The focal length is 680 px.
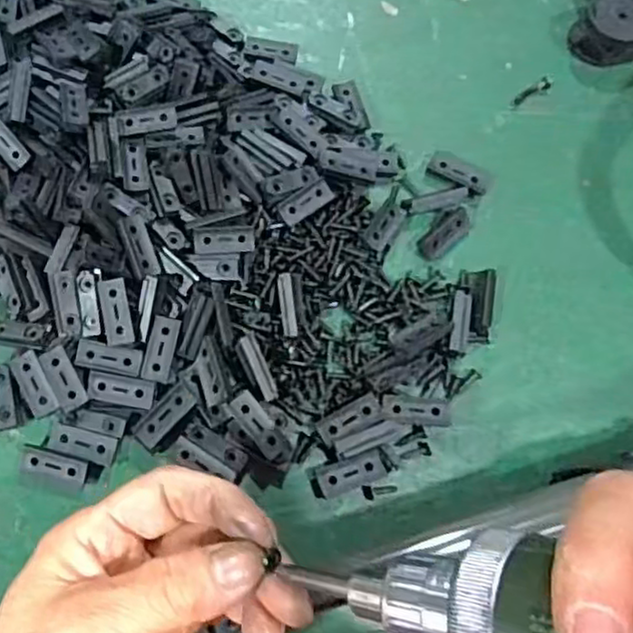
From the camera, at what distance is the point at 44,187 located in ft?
1.16

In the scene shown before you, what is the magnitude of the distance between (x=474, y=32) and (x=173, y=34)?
205 millimetres

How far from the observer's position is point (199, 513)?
0.781 feet

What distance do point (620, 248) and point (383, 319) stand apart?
15.3cm

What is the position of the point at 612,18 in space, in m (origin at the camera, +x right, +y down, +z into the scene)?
(0.178, -0.191, 0.470)

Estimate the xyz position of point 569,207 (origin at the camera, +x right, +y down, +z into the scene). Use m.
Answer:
(0.141, -0.068, 0.446)

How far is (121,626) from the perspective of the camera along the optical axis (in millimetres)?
204

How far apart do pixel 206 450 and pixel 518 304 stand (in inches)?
7.64

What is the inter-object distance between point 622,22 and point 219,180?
0.915ft

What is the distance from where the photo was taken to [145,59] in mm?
382

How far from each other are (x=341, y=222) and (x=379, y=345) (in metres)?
0.07

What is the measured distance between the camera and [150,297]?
1.152ft

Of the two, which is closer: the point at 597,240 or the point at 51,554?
the point at 51,554

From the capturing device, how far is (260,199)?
1.266ft

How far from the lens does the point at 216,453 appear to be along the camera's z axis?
352 millimetres

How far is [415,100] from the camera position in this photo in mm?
452

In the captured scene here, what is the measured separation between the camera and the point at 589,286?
1.413 feet

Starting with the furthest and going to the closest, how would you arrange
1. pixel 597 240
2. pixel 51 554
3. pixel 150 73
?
pixel 597 240, pixel 150 73, pixel 51 554

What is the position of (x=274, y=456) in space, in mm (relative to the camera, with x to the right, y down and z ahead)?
(-26, 69, 351)

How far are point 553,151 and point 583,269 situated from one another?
0.08m

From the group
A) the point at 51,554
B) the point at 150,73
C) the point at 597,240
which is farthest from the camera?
the point at 597,240

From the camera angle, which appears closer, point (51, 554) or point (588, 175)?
point (51, 554)

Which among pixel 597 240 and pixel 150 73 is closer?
pixel 150 73
